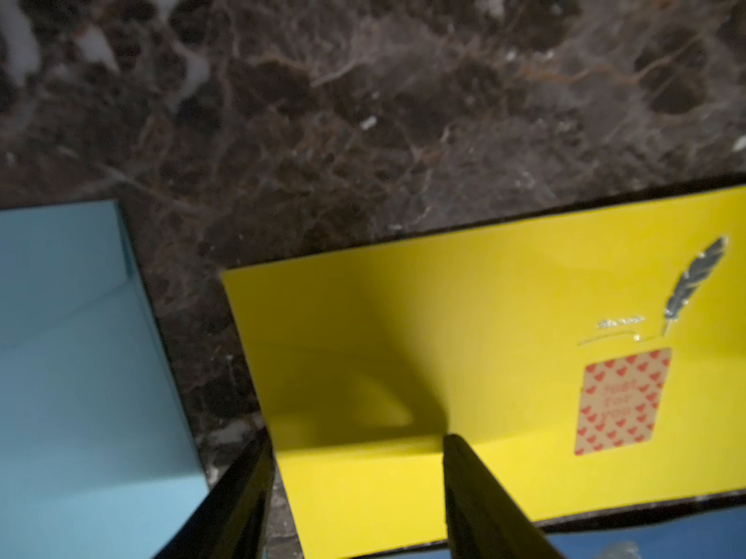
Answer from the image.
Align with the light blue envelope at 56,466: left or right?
The answer is left.
